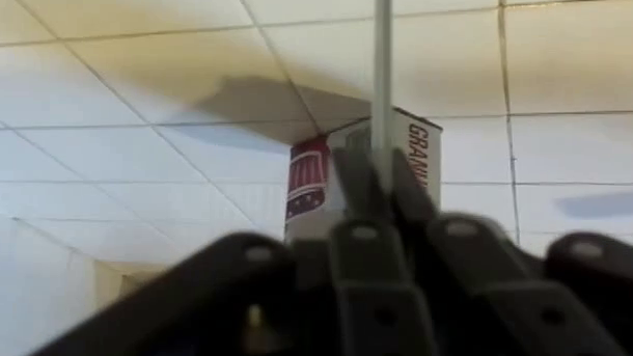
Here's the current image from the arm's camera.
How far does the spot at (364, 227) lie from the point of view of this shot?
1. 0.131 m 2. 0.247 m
1. 0.131 m
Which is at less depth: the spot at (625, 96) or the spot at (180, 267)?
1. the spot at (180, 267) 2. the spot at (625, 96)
1. the spot at (180, 267)
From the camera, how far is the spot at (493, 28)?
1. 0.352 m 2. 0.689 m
1. 0.352 m
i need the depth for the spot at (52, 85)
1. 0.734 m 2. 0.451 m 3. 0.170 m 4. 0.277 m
2. 0.451 m
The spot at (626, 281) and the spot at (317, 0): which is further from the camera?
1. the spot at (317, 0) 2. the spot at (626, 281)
1. the spot at (317, 0)
